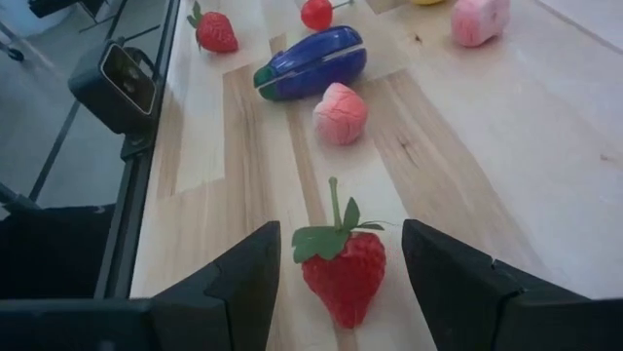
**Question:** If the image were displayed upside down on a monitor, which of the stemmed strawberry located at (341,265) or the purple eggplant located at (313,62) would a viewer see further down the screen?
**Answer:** the purple eggplant

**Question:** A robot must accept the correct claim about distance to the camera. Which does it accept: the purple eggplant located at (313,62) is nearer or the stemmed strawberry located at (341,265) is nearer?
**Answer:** the stemmed strawberry is nearer

